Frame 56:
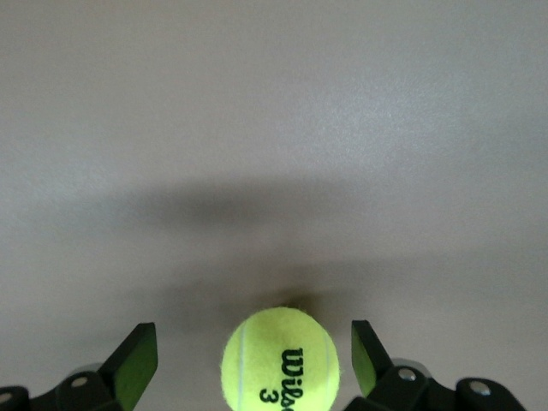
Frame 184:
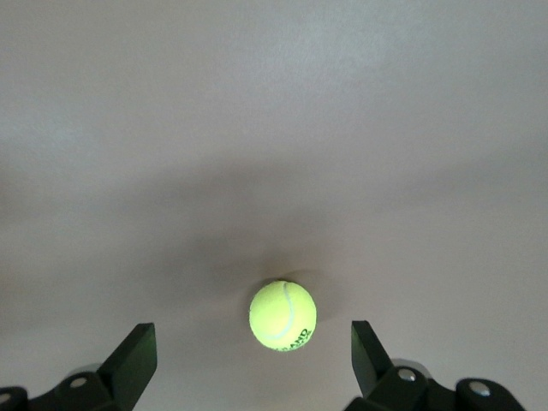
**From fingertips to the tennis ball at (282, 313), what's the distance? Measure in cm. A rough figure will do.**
15

